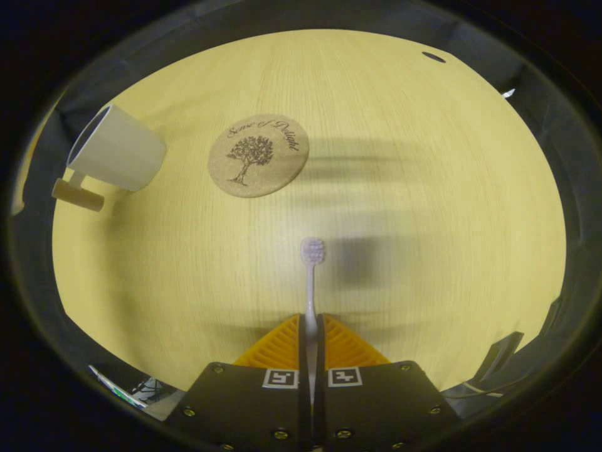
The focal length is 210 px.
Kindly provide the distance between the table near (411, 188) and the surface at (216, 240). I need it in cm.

31.8 cm

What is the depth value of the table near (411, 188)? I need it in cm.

27.3 cm

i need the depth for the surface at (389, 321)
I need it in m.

0.242 m

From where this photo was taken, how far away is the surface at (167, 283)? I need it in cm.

29.2 cm

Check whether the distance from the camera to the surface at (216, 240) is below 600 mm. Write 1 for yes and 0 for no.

1

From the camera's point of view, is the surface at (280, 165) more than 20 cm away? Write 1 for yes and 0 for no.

1

